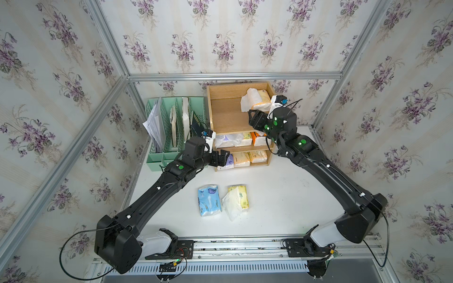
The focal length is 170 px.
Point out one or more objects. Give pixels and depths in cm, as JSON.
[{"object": "dark blue booklet", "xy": [197, 131], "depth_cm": 103.4}, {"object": "white paper sheets", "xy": [157, 134], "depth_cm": 91.1}]
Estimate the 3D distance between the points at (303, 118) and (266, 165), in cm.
48.5
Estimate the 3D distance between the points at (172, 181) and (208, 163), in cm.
20.4
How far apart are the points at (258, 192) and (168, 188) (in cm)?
55.7
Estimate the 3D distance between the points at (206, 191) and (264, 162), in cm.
36.8
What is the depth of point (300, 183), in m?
0.963
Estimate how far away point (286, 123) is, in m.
0.497
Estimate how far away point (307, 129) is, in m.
1.233
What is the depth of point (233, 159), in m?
0.982
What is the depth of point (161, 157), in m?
0.965
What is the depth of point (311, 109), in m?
1.181
